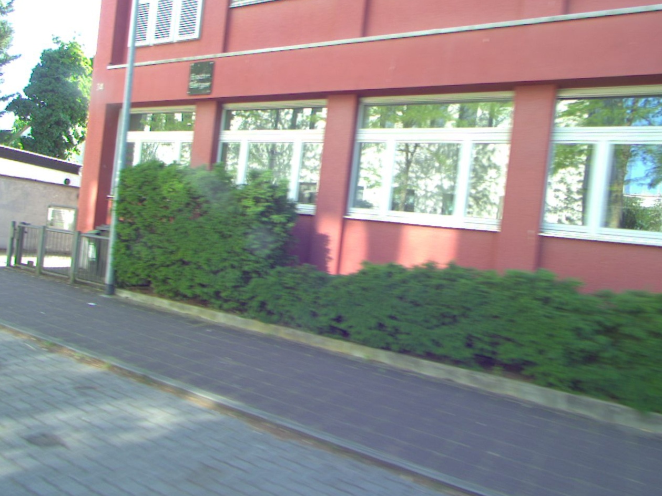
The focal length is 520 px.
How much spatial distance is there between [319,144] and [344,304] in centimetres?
355

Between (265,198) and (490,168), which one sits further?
(490,168)

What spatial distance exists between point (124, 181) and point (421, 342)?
542cm

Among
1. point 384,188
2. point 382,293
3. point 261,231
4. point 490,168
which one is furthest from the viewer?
point 490,168

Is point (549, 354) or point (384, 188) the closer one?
point (549, 354)

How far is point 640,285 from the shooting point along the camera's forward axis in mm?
6427

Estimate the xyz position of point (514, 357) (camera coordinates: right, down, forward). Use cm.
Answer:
(190, 109, 541)

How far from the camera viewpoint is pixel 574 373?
5.22m

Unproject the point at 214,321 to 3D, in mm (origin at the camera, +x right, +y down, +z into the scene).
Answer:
(-1688, 1030, 7497)

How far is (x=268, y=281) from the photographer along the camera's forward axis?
7042mm

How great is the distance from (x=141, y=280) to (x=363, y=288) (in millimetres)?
3911

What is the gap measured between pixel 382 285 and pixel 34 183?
14.4 meters

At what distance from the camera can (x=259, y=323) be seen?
281 inches

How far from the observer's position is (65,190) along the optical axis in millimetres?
14781

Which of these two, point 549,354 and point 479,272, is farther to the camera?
point 479,272

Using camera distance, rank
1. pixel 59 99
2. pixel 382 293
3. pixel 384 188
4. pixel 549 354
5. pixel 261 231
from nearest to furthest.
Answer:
1. pixel 549 354
2. pixel 382 293
3. pixel 261 231
4. pixel 384 188
5. pixel 59 99

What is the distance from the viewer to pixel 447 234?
7657 mm

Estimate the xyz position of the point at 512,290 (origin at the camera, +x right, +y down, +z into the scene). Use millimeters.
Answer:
(1972, 443, 5683)

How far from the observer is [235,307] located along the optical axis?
24.5 ft

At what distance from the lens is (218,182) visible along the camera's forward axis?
7.76 meters

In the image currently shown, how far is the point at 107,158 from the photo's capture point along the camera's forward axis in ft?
37.5

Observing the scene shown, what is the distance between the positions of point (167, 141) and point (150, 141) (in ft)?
1.75

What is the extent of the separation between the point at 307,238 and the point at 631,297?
4.99 m
